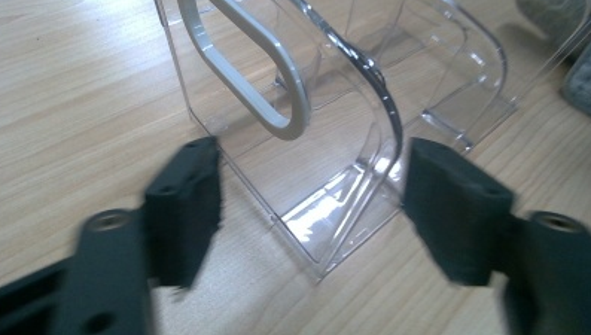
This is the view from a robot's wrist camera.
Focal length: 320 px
### What depth does the camera see the point at (x=164, y=67) at, in centimetres? Round it.
27

### What depth does the camera see the point at (x=422, y=212) at, in centimetres? Round it.
10

### What depth does the camera see the point at (x=11, y=90) at, in centimetres? Round it.
24

### What depth does the camera see the point at (x=136, y=69) at, in centimetres? Round it.
26

